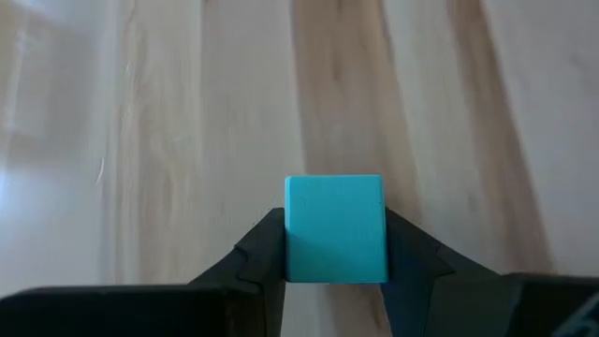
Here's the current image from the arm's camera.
width of the small teal cube in scene:
2.8 centimeters
the small teal cube camera range:
8.7 centimeters
